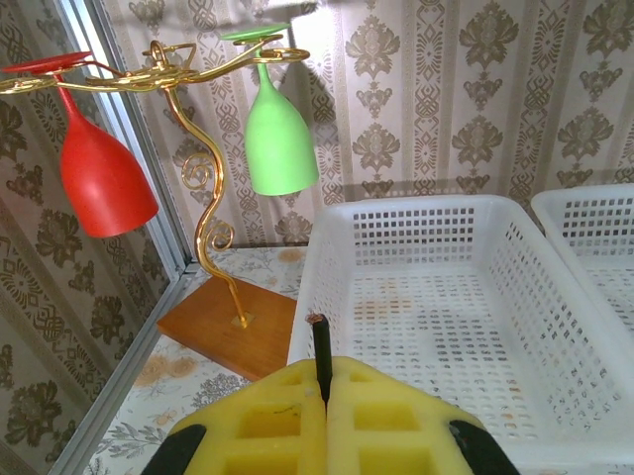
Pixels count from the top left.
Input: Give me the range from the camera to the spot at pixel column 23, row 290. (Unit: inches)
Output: 16.0 in
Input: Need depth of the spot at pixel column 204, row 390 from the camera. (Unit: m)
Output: 0.435 m
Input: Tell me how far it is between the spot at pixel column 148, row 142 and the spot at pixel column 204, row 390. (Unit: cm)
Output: 37.2 cm
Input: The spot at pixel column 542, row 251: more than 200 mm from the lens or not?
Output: yep
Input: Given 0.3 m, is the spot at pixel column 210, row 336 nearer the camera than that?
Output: nope
